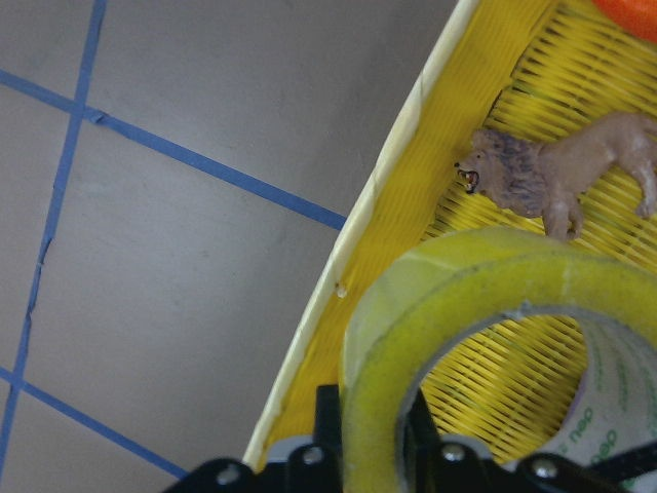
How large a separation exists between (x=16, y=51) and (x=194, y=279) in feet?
0.70

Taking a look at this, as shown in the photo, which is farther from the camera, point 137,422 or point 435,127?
point 137,422

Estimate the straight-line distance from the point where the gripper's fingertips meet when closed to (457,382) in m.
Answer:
0.16

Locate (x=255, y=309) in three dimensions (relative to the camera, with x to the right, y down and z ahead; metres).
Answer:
(-0.053, 0.043, 0.337)

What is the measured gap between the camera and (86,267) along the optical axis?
1.200 ft

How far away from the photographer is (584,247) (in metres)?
0.27

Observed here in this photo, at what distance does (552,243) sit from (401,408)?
2.52 inches

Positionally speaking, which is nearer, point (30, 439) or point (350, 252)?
point (350, 252)

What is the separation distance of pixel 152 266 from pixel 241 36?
173mm

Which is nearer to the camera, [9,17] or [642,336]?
[642,336]

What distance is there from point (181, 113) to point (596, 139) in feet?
0.84

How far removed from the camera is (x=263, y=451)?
0.27 metres

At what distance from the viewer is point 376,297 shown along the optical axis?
0.16 meters

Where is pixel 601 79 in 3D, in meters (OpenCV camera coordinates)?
(0.146, -0.091, 0.255)

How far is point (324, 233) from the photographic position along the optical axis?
1.034ft

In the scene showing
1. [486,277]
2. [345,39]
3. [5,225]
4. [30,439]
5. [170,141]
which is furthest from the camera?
[30,439]

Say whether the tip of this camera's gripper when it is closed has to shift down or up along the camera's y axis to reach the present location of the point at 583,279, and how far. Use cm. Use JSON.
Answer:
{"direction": "up", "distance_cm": 4.9}

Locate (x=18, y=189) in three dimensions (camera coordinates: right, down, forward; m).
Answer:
(-0.242, -0.046, 0.369)

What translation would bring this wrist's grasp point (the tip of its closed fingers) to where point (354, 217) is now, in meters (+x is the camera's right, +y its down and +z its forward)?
(0.000, -0.073, 0.076)

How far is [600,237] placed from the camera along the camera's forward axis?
0.27 metres

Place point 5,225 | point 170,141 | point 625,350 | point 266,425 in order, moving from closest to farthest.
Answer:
point 625,350 < point 266,425 < point 170,141 < point 5,225

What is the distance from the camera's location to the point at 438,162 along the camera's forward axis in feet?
0.85

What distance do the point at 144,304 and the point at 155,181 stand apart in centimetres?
9.4

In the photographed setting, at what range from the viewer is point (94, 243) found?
0.36 m

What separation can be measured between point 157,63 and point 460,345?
273mm

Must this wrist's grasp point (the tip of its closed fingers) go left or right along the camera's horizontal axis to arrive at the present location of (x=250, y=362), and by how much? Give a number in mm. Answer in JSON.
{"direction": "left", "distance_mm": 69}

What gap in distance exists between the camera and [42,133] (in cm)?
35.5
